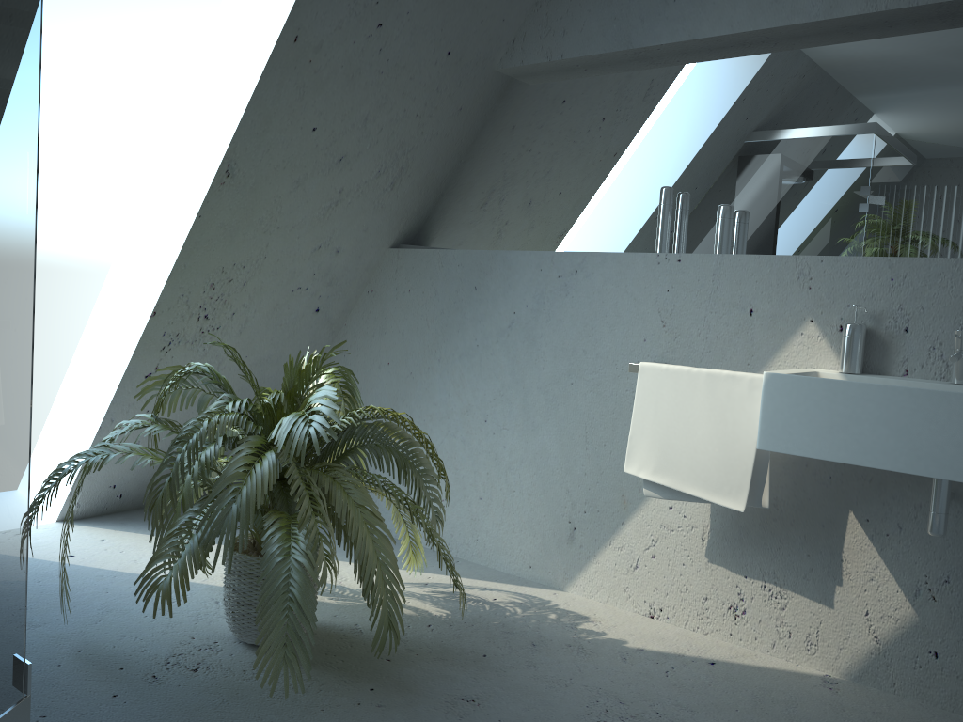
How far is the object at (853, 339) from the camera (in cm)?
235.9
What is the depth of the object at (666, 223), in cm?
281.8
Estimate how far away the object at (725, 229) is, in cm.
269.0
